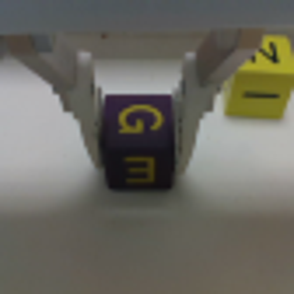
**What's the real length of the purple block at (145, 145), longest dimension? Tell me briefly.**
I make the purple block at (145, 145) about 4.7 cm.

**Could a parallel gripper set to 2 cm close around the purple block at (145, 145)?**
No

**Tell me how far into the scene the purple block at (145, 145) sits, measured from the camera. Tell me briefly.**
Around 17.1 cm.

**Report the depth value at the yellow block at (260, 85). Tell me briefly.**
The depth is 20.7 cm.

